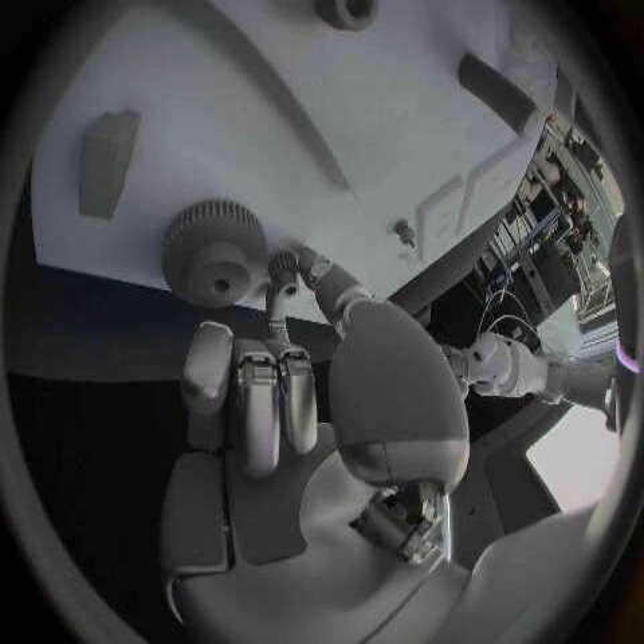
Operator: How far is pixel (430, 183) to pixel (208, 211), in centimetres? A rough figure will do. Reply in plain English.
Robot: The distance separating pixel (430, 183) and pixel (208, 211) is roughly 16 centimeters.
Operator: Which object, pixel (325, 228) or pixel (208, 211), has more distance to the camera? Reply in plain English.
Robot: Of pixel (325, 228) and pixel (208, 211), the more distant from the viewpoint is pixel (325, 228).
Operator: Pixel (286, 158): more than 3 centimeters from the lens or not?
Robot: yep
